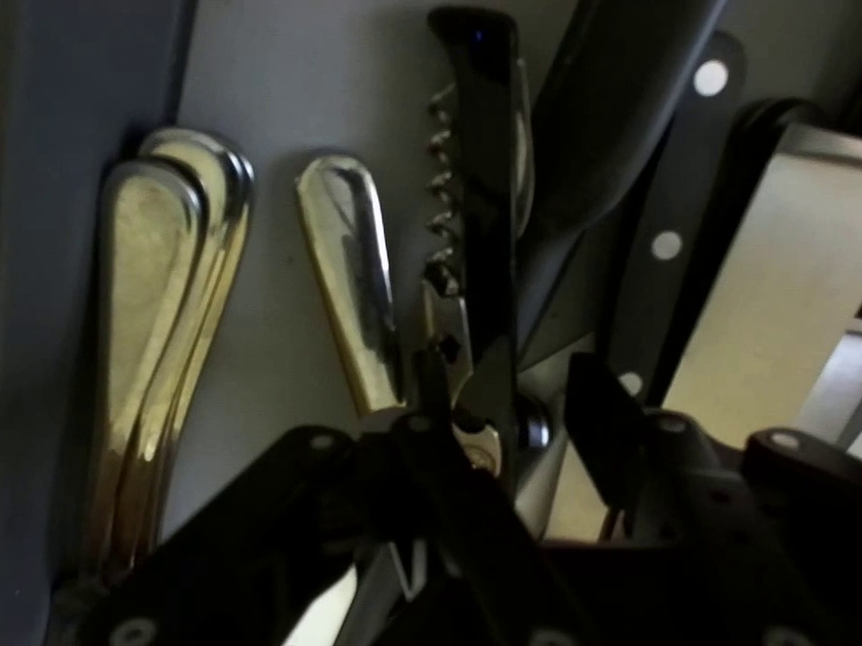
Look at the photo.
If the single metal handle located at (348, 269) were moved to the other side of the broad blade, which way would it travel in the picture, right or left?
right
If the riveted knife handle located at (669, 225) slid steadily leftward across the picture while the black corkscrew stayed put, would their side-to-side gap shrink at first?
yes
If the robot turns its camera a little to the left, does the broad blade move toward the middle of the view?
no
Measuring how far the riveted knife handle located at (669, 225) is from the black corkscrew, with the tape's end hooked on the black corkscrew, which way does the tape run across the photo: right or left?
right
